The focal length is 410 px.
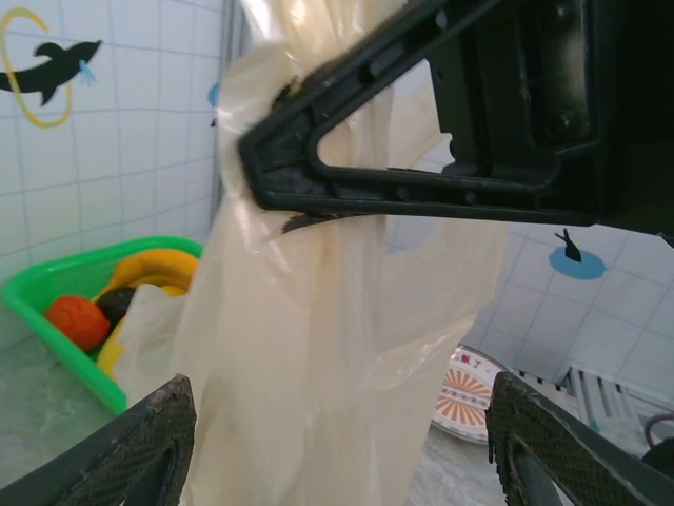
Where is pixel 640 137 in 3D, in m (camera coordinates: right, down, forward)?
(0.061, -0.023, 0.081)

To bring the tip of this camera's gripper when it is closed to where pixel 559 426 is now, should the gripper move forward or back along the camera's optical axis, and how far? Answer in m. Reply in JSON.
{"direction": "back", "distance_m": 0.028}

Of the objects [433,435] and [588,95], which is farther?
[433,435]

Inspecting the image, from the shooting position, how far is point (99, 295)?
584mm

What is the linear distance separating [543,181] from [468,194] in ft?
0.055

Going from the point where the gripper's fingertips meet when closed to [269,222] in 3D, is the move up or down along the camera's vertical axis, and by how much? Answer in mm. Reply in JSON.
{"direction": "up", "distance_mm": 39}

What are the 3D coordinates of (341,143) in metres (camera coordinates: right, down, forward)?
(0.001, -0.023, 0.086)

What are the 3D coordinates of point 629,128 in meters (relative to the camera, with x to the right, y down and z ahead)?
(0.059, -0.025, 0.082)

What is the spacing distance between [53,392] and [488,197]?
1.847ft

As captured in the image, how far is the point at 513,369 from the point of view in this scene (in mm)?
730

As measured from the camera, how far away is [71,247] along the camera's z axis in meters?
0.593

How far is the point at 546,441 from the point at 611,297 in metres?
0.716

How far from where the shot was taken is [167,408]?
8.1 cm

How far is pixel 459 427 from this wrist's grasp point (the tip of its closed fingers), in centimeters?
50.6

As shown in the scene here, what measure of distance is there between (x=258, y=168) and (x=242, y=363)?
0.150 feet

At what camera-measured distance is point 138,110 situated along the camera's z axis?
62.4cm

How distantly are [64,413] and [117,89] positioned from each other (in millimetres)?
430

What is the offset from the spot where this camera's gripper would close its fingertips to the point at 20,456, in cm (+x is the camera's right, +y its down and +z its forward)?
(-31.5, 16.7, 31.1)

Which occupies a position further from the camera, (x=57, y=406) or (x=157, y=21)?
(x=157, y=21)

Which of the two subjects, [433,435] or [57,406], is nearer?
[57,406]

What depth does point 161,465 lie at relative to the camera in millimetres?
83

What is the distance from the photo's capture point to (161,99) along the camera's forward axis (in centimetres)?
65.7

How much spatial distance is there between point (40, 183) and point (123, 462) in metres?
0.586

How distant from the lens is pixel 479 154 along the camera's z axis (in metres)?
0.106

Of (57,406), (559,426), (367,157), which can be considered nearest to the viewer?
(559,426)

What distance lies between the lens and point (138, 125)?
63.3 cm

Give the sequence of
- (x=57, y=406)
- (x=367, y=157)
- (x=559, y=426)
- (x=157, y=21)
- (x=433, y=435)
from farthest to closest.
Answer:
(x=157, y=21), (x=433, y=435), (x=57, y=406), (x=367, y=157), (x=559, y=426)
